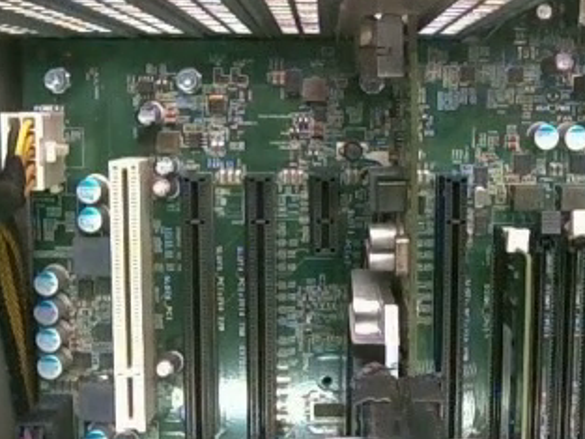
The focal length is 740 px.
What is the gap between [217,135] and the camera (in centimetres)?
23.8

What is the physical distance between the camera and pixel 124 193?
23.0 cm

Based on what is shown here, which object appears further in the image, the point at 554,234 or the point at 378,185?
the point at 554,234

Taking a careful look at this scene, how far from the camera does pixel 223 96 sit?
9.29 inches

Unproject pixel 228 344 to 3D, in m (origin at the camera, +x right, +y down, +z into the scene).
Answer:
(-0.020, 0.041, 0.247)

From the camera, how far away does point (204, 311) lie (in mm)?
245

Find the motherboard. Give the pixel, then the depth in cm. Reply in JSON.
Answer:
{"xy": [320, 111], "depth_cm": 23.5}

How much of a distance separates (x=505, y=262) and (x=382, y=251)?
0.209ft

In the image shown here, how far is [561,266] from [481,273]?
0.085 feet

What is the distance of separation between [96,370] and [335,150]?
10.7 centimetres

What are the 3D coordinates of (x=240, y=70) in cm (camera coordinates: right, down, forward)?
(-1.6, -4.8, 23.5)

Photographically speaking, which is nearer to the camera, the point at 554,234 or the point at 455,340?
the point at 554,234

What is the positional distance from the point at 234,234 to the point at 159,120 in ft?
0.14

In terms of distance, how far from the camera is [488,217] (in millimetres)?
237

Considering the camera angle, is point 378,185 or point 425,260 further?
point 425,260

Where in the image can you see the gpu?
[384,281]

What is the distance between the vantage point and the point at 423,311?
0.24 m

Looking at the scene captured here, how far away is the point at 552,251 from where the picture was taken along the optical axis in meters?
0.23

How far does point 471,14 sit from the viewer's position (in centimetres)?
17.2
